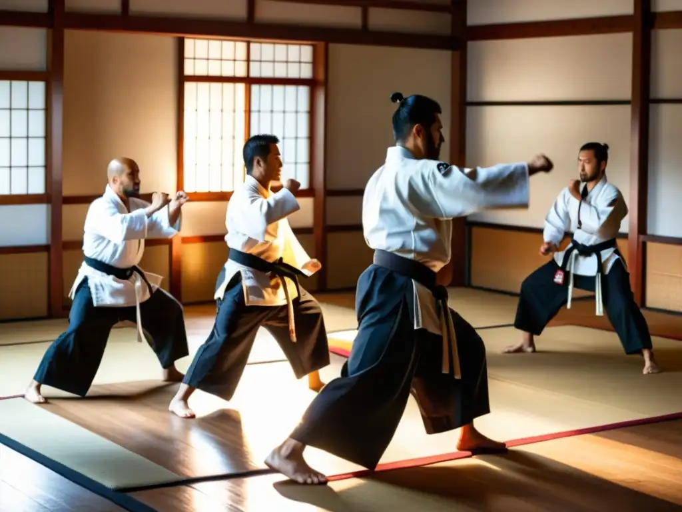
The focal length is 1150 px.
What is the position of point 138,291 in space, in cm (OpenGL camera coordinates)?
(-92, -16, -525)

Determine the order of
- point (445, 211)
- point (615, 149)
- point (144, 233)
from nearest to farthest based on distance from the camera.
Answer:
1. point (445, 211)
2. point (144, 233)
3. point (615, 149)

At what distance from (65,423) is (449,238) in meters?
1.84

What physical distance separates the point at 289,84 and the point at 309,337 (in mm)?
3738

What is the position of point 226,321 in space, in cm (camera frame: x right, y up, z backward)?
(-48, -27, -484)

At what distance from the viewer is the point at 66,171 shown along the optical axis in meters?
7.52

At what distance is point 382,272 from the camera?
3.95 meters

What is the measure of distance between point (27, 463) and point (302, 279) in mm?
4610

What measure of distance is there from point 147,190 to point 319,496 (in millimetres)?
4540

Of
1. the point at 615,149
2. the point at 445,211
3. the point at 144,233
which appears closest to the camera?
the point at 445,211

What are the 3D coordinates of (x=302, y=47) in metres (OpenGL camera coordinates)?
(-0.29, 1.56, -8.60)

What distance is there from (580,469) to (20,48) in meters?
4.75

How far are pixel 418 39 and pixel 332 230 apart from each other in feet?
5.41

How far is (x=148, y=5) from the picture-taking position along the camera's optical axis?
768 cm

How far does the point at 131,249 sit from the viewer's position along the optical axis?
17.2ft

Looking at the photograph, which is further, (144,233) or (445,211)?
(144,233)

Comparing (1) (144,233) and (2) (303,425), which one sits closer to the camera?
(2) (303,425)

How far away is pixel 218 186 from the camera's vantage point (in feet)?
27.3

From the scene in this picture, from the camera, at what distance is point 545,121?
8633mm

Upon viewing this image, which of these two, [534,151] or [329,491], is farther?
[534,151]

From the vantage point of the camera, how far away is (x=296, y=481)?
3850 millimetres

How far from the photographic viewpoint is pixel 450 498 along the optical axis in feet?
12.2

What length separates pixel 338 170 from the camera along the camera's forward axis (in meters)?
8.84
